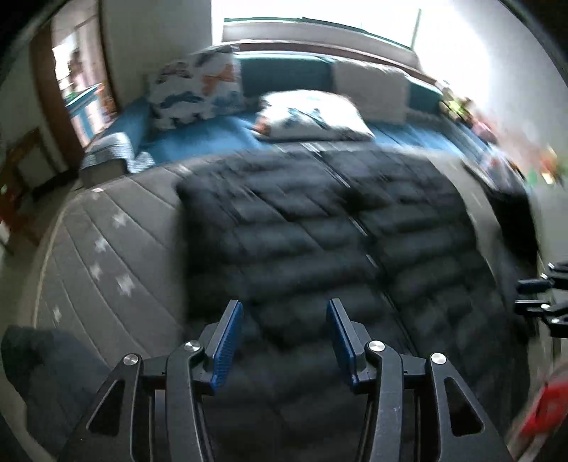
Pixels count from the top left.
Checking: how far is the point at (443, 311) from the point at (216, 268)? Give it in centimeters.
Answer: 27.1
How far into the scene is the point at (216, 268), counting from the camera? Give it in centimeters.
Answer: 22.3
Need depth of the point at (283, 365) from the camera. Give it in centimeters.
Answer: 16.9
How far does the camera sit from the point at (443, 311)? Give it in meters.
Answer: 0.204
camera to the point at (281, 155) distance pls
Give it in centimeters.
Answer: 33.2
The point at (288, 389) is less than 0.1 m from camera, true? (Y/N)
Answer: N
